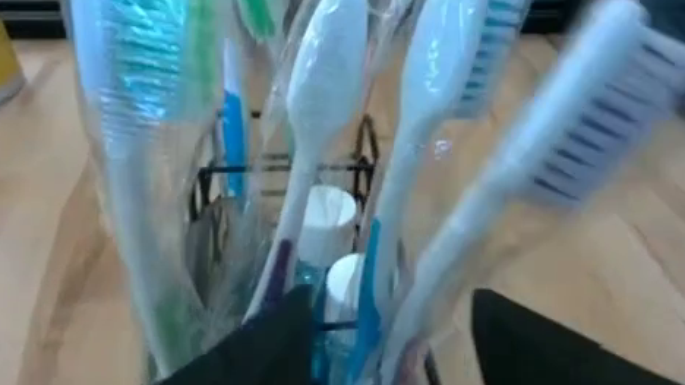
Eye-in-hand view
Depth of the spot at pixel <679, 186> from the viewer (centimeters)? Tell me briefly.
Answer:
Maybe 38.7 cm.
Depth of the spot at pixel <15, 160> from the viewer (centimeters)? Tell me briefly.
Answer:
Maybe 38.6 cm.
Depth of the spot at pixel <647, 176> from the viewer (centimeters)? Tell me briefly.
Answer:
Maybe 39.7 cm.
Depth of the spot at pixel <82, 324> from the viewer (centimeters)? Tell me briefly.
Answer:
Maybe 26.4 cm.
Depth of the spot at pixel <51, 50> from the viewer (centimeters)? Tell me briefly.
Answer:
Maybe 54.5 cm.
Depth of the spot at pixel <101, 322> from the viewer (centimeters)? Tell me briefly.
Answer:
Maybe 26.5 cm.
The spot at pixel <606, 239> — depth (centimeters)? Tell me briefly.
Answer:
About 33.0 cm.
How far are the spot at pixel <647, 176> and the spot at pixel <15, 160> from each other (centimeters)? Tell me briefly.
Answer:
Somewhere around 52.3 cm.
